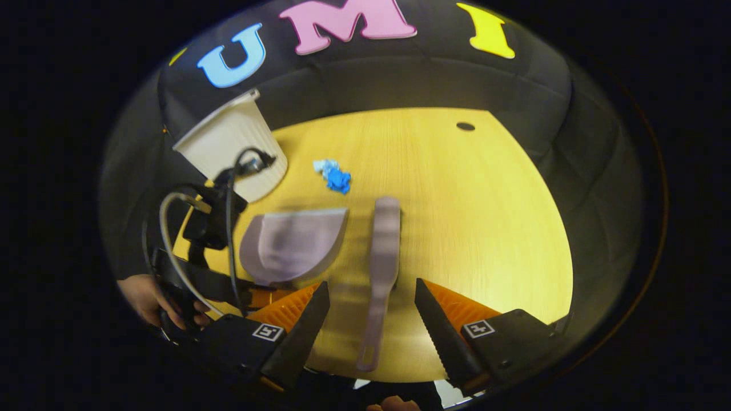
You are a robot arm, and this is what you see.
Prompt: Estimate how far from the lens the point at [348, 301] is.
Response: ~9.2 inches

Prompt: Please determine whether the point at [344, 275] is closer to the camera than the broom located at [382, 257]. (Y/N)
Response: N

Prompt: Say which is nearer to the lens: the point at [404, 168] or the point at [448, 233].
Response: The point at [448, 233]

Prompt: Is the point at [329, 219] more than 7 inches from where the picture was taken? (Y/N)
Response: Y

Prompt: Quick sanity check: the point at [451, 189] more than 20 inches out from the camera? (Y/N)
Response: N

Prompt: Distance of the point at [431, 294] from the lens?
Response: ~4.6 inches

